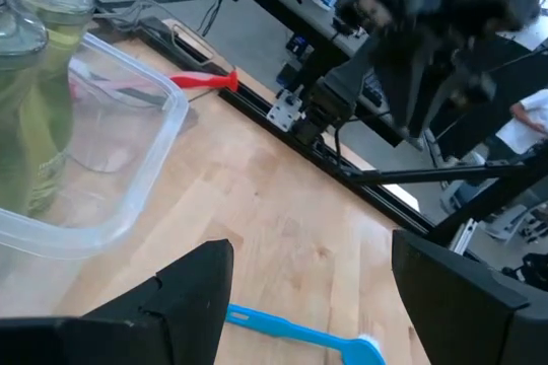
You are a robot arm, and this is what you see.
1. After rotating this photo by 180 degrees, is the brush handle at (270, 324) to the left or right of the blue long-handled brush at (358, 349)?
Right.
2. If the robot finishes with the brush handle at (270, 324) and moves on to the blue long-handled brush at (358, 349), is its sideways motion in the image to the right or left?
Right.
